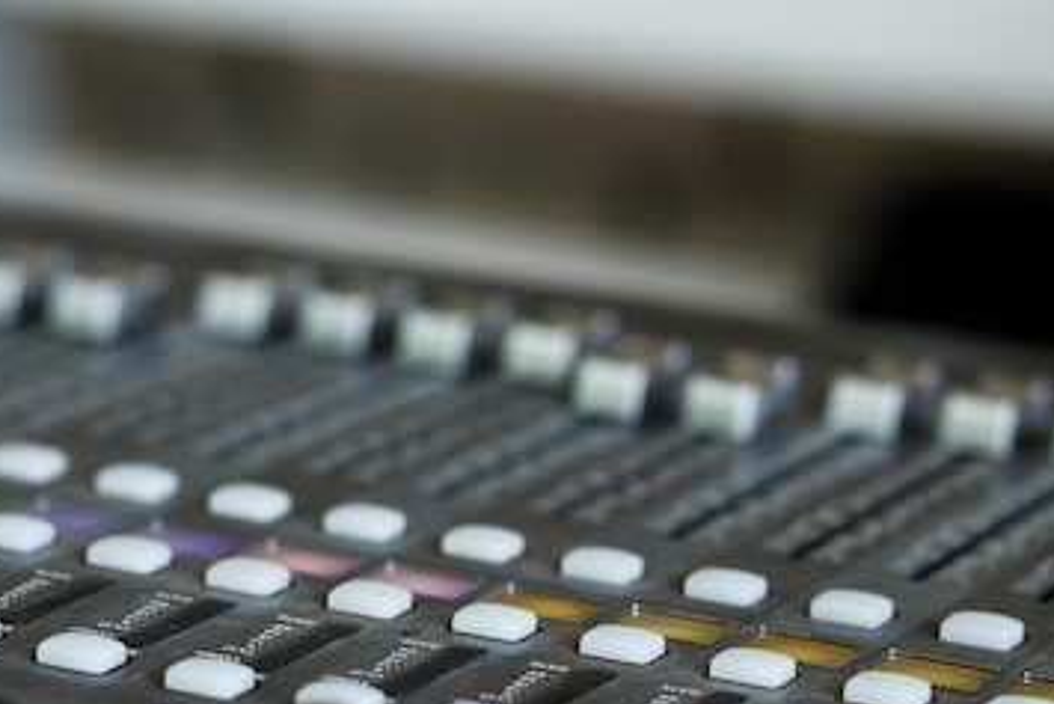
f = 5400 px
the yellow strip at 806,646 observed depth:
67 cm.
